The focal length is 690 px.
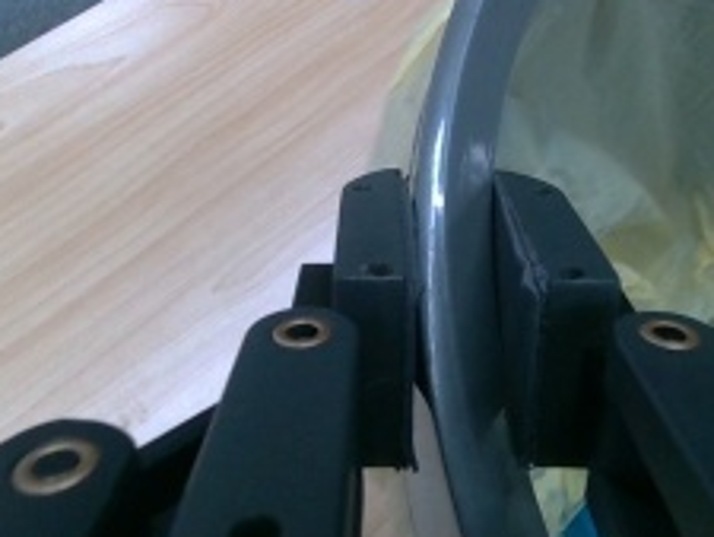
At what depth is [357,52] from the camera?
1.545ft

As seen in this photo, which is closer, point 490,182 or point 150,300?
point 490,182

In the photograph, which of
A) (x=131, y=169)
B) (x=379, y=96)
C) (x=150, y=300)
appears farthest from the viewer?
(x=379, y=96)

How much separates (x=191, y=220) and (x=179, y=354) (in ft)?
0.27

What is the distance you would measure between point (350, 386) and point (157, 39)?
447mm

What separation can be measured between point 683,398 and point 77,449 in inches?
2.22

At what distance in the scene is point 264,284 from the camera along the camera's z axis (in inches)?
16.13

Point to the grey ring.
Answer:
[452, 252]

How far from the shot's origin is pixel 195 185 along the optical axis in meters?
0.43

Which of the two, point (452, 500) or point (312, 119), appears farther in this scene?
point (312, 119)

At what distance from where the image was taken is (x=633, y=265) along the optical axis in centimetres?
25.5

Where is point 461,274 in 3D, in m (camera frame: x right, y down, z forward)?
(0.015, 0.001, 0.097)

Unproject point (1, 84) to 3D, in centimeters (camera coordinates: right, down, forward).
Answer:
(-22.3, -11.6, 44.6)

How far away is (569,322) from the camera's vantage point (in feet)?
0.26

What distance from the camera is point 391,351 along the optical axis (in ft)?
0.28

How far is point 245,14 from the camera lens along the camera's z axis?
476 mm

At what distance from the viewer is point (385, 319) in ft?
0.28

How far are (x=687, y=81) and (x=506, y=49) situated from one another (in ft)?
0.41
